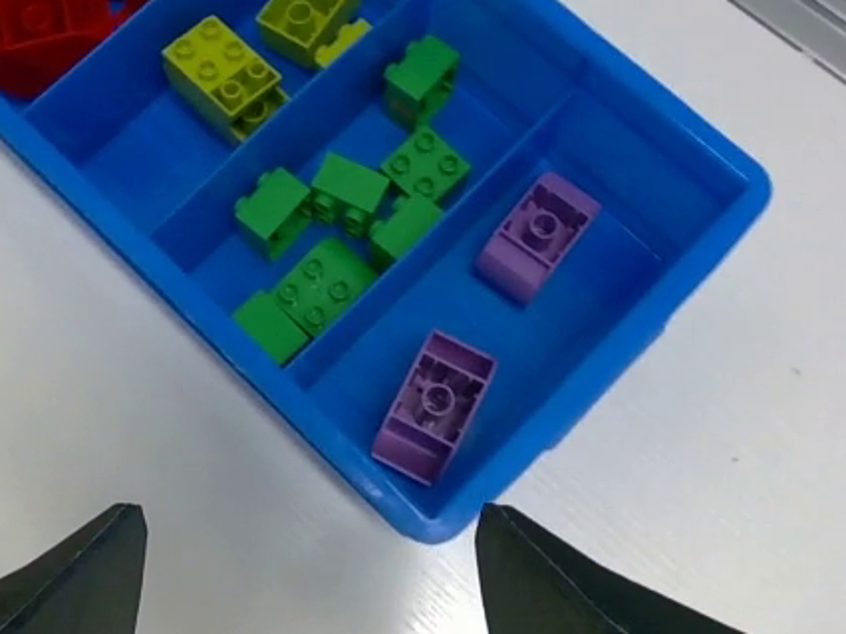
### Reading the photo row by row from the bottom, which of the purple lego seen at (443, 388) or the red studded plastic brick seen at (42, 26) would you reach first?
the purple lego

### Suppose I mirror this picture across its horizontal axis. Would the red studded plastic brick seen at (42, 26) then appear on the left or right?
left

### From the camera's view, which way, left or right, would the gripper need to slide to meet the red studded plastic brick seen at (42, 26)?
left

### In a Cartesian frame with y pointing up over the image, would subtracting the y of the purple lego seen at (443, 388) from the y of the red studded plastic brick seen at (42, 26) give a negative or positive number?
positive

